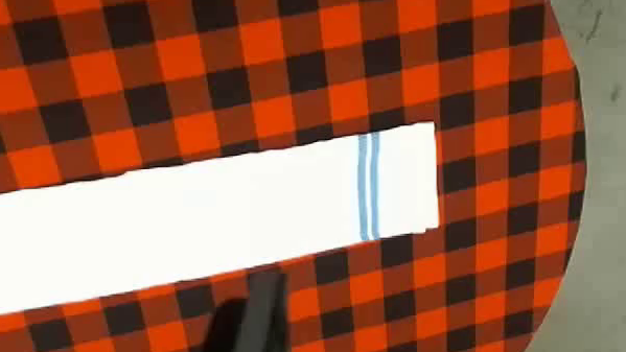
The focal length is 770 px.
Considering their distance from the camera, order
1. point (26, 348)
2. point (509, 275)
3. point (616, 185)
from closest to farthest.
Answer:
point (26, 348) → point (509, 275) → point (616, 185)

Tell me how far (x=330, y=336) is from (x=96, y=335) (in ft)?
0.895

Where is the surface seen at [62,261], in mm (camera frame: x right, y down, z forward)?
(-262, 91, 814)

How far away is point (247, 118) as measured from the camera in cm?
79.1

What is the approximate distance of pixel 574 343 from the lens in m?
2.058

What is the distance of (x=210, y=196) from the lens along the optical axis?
0.818 m

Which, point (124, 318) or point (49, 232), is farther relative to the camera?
point (124, 318)

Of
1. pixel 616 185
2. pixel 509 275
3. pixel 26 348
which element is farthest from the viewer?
pixel 616 185

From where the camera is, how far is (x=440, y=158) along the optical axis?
85.9 centimetres

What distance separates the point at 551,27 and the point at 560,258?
0.306m

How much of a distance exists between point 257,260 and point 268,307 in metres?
0.727

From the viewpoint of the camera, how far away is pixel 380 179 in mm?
853

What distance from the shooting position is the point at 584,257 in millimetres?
1919

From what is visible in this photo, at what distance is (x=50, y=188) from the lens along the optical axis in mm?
778

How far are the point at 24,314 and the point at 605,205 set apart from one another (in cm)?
146.0

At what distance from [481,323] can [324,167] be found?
32.0 cm

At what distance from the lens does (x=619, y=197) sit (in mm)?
1859

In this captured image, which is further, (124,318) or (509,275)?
(509,275)

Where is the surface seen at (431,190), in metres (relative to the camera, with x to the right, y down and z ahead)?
(0.136, 0.017, 0.873)

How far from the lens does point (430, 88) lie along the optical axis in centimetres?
81.9

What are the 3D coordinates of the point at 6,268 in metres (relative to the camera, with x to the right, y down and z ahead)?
(-0.315, 0.097, 0.804)

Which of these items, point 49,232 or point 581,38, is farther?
point 581,38

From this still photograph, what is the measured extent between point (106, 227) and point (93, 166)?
6.9 cm
